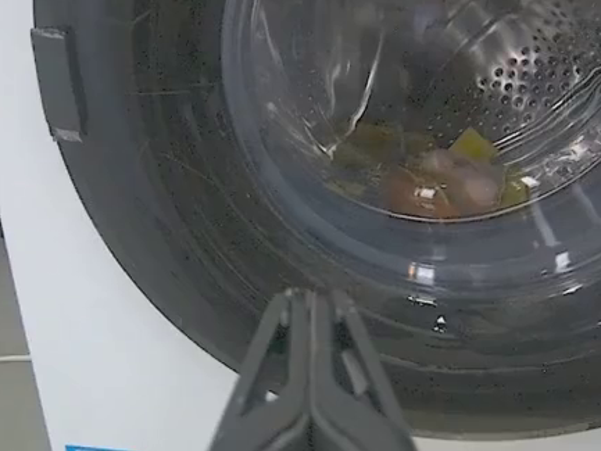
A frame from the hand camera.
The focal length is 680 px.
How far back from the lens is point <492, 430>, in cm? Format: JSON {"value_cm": 47.2}
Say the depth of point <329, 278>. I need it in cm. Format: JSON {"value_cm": 46.0}
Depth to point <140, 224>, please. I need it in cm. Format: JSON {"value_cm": 42.8}
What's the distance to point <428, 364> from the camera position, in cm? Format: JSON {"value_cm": 45.7}
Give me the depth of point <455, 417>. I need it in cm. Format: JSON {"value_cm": 46.9}
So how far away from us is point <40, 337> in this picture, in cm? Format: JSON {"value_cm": 52.0}
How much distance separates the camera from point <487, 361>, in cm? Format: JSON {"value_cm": 45.2}
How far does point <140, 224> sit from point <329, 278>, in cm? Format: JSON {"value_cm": 12.9}
